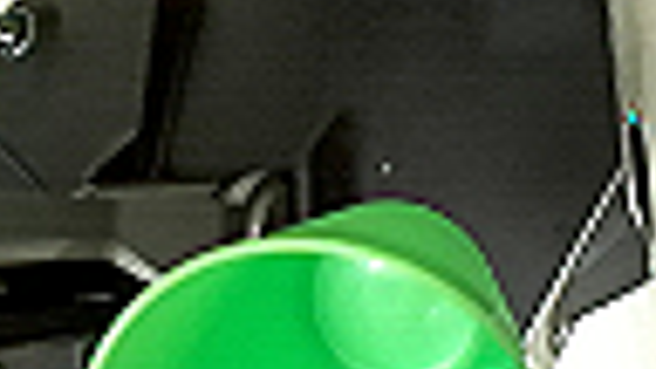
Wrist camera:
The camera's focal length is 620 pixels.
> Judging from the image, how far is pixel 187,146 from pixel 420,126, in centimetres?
Roughly 24.2 centimetres.
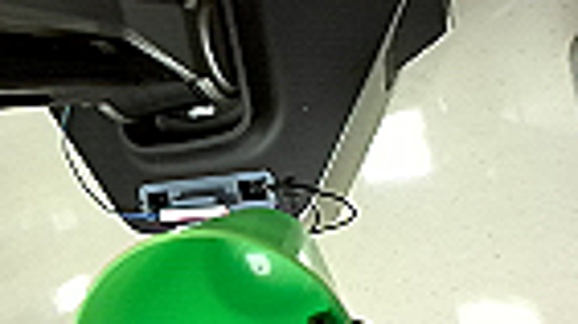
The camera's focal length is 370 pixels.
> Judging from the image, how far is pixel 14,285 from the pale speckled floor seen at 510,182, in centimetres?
Roughly 149.7 centimetres.
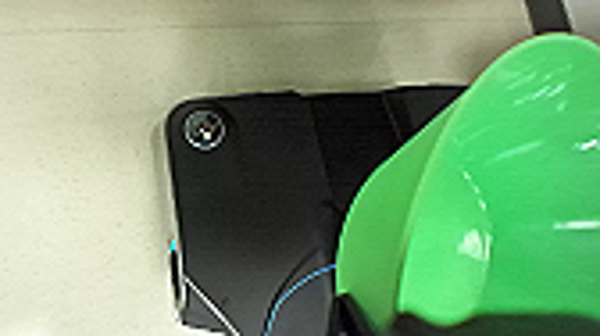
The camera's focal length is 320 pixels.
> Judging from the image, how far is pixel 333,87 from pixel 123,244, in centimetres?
Roughly 63.2 centimetres.
